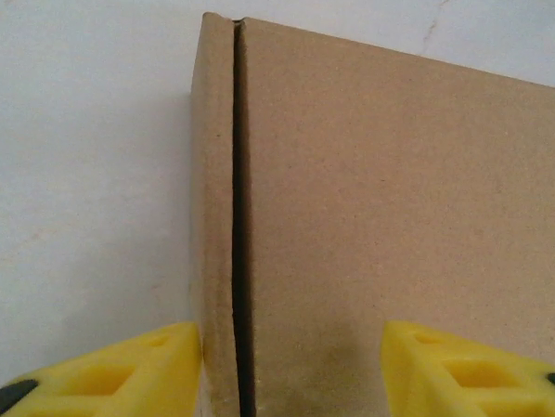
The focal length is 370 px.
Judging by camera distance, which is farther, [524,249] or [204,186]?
[524,249]

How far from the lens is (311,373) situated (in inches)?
3.84

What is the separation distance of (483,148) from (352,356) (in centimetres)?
8.8

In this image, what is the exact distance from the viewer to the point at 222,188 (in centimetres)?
9.3

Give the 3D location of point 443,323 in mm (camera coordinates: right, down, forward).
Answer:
(52, 36, 114)

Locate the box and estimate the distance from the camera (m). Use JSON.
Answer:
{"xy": [377, 186], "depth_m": 0.113}

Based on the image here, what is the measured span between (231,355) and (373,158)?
0.070 m

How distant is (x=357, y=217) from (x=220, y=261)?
0.043m

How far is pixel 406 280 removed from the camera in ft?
0.365

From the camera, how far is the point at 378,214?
0.111 metres

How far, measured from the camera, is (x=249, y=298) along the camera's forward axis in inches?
3.73

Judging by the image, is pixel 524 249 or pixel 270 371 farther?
pixel 524 249

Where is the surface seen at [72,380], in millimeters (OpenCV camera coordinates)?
(-37, 31, 67)

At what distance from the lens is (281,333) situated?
0.314 feet

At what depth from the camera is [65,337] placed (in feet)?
0.398

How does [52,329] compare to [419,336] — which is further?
[52,329]

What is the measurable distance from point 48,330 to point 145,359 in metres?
0.069

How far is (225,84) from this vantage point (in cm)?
9.8
